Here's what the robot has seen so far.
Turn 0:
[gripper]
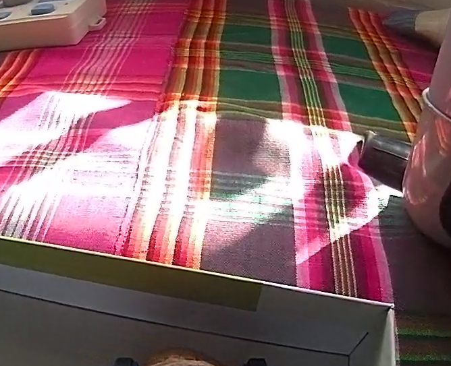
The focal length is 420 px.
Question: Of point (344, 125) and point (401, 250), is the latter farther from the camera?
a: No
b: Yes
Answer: a

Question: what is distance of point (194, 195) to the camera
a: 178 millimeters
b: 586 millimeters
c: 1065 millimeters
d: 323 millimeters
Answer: a

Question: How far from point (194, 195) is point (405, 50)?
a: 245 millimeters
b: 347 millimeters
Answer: a

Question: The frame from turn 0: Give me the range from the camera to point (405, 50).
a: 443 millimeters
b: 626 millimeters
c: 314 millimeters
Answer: c

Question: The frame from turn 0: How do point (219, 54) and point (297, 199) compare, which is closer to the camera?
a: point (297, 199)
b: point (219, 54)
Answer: a

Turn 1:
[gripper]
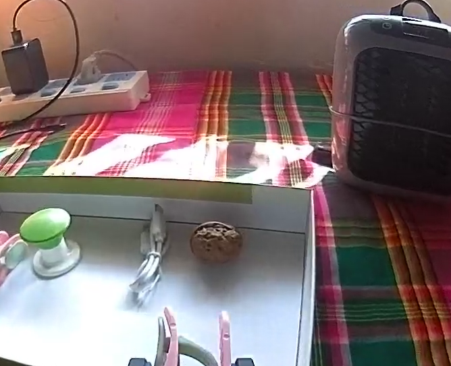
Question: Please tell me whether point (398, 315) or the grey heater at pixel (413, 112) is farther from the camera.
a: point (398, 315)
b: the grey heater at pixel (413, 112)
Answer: b

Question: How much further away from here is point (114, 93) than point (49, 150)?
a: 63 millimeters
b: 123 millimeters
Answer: a

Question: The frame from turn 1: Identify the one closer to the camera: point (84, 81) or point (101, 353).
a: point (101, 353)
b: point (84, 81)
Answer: a

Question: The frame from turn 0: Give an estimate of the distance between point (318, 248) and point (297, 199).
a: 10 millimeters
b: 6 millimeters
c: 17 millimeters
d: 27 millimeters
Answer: d

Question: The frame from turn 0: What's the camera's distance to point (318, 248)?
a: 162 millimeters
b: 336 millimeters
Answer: a

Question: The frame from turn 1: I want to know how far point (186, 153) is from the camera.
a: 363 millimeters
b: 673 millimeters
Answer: a

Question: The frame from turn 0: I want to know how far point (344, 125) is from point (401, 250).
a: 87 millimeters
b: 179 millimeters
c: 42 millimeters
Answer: a

